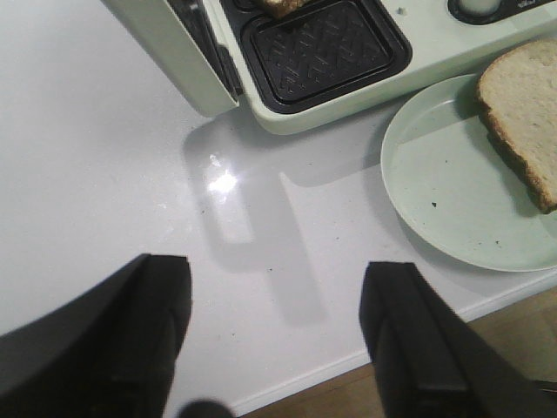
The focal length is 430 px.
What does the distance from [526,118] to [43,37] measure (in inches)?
21.52

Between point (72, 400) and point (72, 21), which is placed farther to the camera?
point (72, 21)

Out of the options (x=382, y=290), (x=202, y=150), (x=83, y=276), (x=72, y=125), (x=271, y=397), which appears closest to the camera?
(x=382, y=290)

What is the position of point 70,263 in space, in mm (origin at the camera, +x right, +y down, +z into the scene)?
(-190, 67, 393)

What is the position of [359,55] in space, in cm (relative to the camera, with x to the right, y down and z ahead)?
(7.1, -11.9, 38.0)

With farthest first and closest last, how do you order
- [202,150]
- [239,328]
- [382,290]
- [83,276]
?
[202,150]
[83,276]
[239,328]
[382,290]

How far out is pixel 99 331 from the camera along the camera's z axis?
79 millimetres

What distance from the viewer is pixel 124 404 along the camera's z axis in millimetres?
74

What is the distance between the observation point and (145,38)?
24.6 cm

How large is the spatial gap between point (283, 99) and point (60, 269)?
0.831 ft

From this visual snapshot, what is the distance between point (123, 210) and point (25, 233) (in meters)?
0.097

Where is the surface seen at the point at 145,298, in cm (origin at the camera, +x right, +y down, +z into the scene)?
(-3.0, 2.4, 9.5)

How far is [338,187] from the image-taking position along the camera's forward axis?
387mm

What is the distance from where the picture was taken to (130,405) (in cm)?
7.5

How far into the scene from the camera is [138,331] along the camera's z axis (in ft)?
0.279

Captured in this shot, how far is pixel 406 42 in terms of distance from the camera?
0.371 metres

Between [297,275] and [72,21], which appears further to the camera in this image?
[72,21]

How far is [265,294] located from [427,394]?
290 millimetres

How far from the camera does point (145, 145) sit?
43.9cm

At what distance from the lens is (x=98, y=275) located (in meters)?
0.384

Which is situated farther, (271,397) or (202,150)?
(202,150)

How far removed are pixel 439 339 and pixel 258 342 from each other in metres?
0.277

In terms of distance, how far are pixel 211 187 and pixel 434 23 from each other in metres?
0.249
